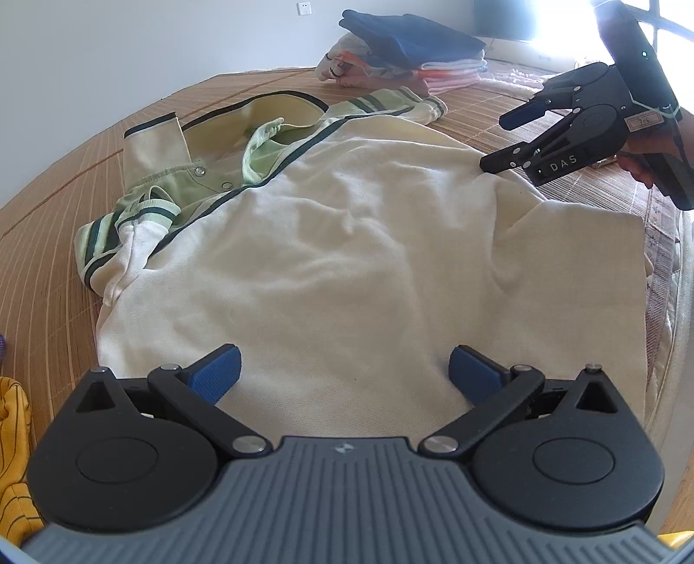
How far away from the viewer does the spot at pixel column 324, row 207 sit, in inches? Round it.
9in.
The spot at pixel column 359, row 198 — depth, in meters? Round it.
0.23m.
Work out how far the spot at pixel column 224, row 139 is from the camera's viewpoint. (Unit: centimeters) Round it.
30cm.
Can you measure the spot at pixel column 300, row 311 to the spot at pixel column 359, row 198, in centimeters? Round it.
10cm.
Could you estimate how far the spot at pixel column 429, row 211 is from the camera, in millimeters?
205mm.
